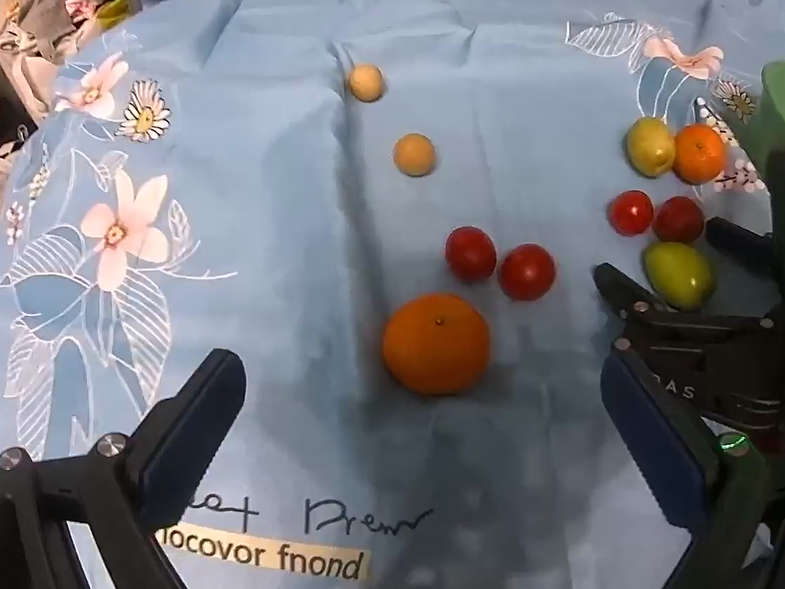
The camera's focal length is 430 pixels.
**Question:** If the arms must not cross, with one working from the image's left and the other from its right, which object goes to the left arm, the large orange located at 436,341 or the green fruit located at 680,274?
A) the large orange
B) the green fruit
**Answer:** A

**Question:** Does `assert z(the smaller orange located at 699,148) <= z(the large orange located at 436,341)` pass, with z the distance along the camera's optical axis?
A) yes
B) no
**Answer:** B

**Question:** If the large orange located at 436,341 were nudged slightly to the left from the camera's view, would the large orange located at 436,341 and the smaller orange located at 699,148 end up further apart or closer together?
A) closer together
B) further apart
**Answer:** B

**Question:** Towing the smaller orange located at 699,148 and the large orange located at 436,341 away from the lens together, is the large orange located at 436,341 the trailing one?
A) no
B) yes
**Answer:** B

